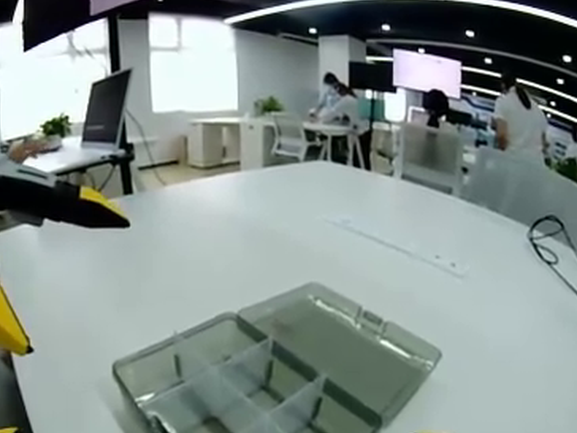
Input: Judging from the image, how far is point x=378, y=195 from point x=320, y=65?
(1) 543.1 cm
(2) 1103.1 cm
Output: (1)
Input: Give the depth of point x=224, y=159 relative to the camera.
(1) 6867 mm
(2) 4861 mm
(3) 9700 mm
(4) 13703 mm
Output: (2)
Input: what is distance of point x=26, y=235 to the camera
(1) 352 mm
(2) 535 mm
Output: (2)
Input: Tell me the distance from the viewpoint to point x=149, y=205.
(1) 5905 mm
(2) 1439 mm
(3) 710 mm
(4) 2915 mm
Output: (3)
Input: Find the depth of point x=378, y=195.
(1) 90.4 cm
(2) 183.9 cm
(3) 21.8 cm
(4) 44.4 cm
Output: (1)
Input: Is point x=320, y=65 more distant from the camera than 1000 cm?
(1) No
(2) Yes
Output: (1)
